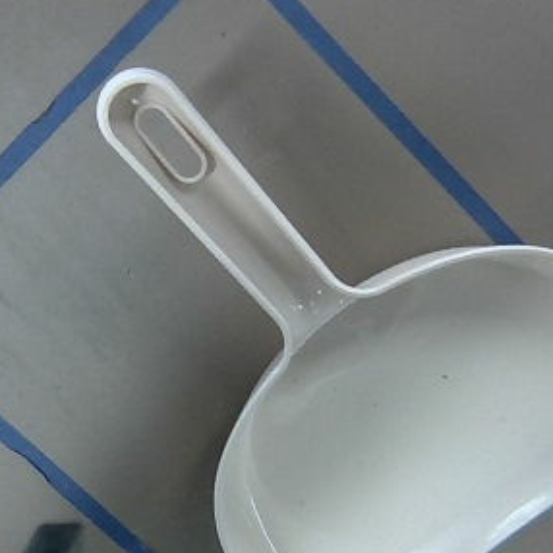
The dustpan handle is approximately 3.6 centimeters in width.
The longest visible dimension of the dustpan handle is 14.1 centimeters.
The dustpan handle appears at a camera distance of 40.7 centimeters.
